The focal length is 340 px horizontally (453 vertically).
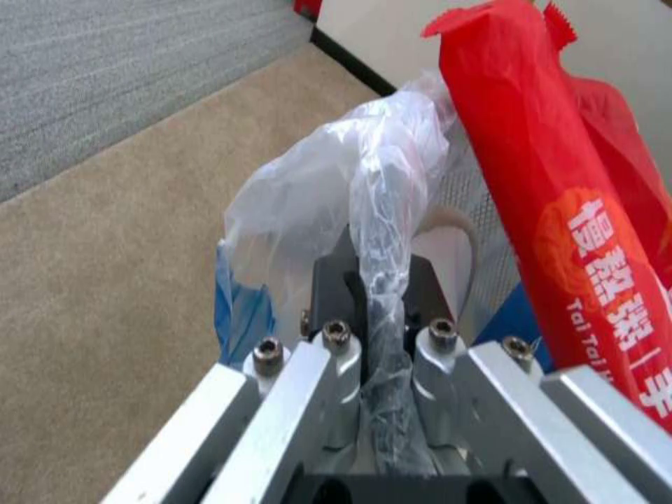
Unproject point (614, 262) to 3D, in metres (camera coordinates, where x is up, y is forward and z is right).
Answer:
(-0.003, 0.116, 0.095)

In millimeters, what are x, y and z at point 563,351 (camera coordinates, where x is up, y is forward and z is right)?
(-28, 131, 87)

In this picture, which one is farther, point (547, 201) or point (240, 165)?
point (240, 165)

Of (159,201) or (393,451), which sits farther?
(159,201)

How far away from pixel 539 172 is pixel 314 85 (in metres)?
1.124

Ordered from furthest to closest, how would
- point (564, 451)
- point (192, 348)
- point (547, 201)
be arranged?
1. point (192, 348)
2. point (547, 201)
3. point (564, 451)

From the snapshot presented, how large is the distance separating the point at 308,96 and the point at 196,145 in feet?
1.460

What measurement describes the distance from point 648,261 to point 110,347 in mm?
551

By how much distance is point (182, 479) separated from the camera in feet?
0.201

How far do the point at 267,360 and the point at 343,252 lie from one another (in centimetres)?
4.5

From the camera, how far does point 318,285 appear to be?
11.1 cm

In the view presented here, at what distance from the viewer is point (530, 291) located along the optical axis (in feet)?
0.442

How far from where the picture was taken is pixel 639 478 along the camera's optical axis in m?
0.062

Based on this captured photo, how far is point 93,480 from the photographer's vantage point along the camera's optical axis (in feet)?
1.259

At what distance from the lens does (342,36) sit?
132.6 centimetres

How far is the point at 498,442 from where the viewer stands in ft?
0.246

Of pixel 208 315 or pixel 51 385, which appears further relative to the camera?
pixel 208 315

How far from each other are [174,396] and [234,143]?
48.6cm

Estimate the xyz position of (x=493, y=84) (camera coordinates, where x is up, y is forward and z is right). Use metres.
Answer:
(0.043, 0.118, 0.054)

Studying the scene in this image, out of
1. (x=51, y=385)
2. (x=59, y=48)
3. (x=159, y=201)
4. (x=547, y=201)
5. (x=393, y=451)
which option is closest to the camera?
(x=393, y=451)

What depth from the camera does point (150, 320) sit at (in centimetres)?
50.7

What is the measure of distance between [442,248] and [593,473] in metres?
0.121

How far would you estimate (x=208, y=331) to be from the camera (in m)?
0.534
